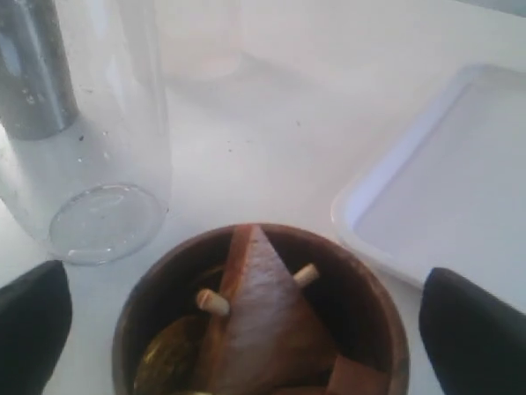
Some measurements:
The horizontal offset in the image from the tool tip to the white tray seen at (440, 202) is 10.0cm right.
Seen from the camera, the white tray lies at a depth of 22.1cm.
